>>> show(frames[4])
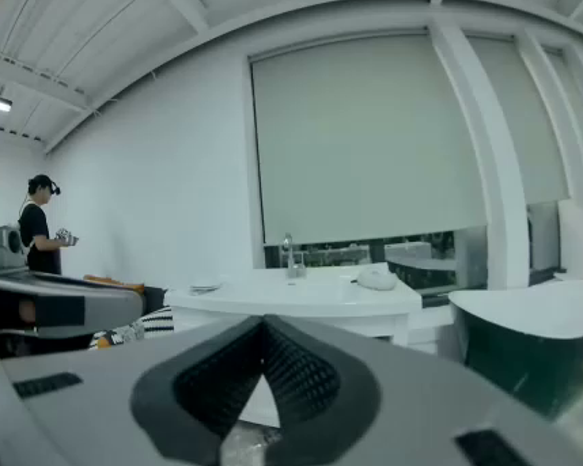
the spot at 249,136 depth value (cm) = 130.4
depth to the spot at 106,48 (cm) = 96.4
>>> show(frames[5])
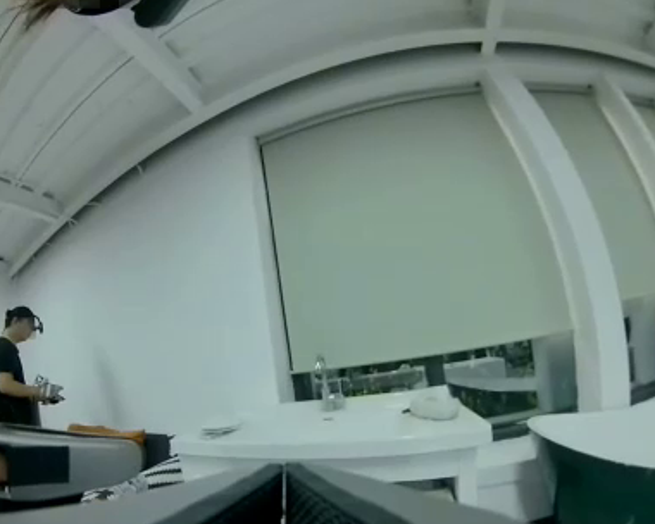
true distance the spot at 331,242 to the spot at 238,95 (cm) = 114.2
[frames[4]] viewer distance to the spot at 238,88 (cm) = 124.0
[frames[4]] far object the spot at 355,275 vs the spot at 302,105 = spot at 302,105
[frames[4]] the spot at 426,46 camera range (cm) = 110.9
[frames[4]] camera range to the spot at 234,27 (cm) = 111.0
